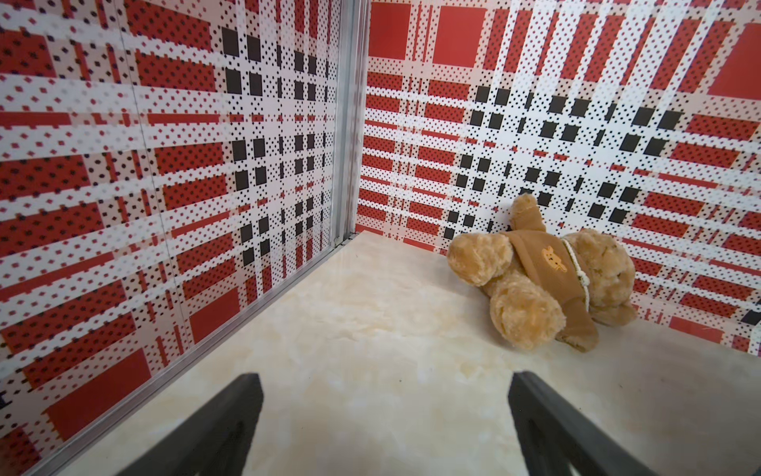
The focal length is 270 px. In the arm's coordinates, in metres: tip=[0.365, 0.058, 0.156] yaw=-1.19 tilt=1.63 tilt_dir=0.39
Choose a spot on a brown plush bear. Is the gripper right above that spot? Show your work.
Brown plush bear: pixel (553, 283)
Going straight down, the gripper lands: below the picture
Offset right in the picture ~ 0.235 m
Offset up in the picture ~ 0.225 m
Picture right, in the arm's axes = (cos(yaw), sin(yaw)) = (cos(-1.19), sin(-1.19)) = (0.372, -0.928)
Picture up, in the arm's axes = (-sin(yaw), cos(yaw)) = (0.928, 0.372)
Move = offset right * picture right + offset up * picture up = 0.235 * (0.372, -0.928) + 0.225 * (0.928, 0.372) = (0.296, -0.134) m
Goal = tip + move = (0.365, 0.058) + (0.296, -0.134) = (0.661, -0.076) m
Length of the move = sqrt(0.296**2 + (-0.134)**2) = 0.325 m
Lined up (within 0.02 m)? 0.325 >= 0.02, so no
